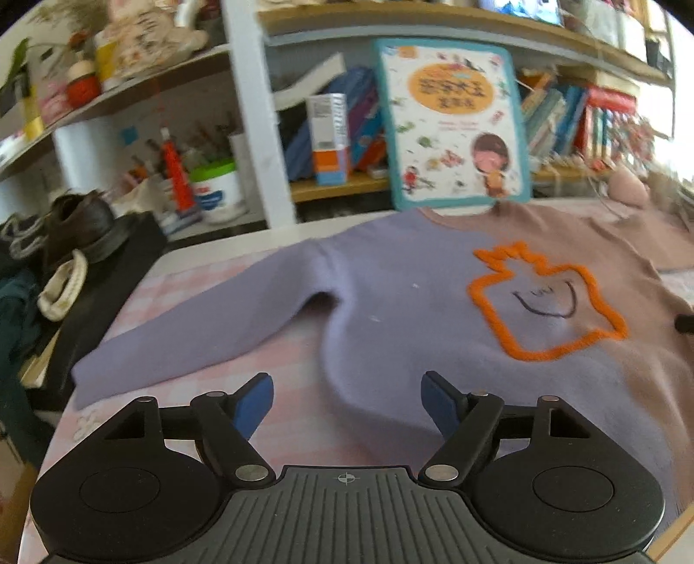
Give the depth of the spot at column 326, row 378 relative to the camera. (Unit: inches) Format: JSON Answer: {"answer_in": 8.8}
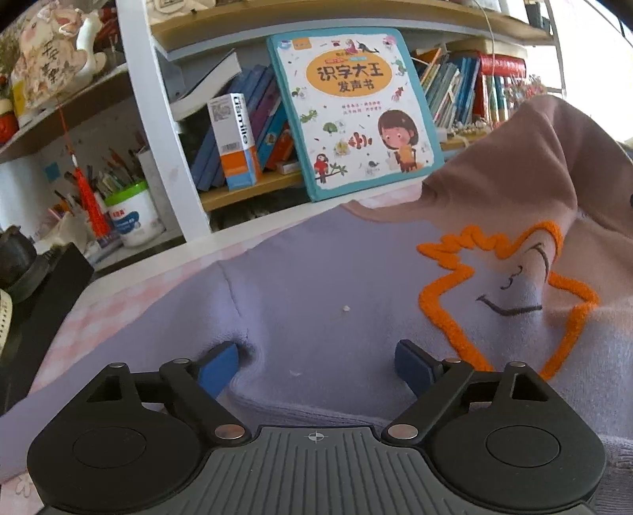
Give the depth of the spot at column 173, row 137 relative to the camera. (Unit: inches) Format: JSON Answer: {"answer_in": 12.9}
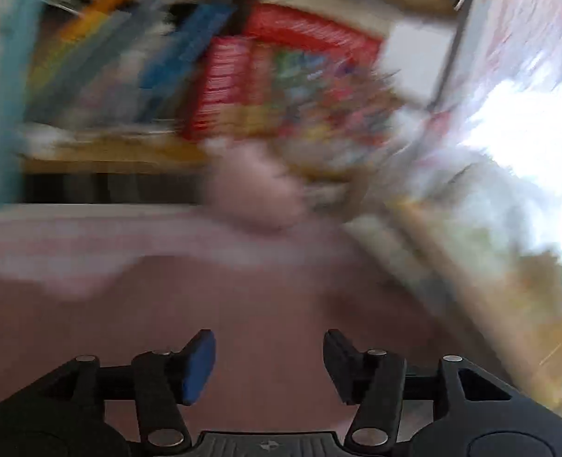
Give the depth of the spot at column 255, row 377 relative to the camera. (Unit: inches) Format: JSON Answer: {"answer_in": 8.0}
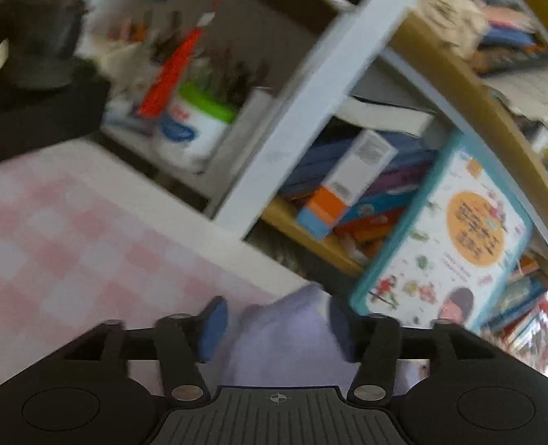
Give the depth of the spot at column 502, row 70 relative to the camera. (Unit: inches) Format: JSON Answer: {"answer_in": 12.5}
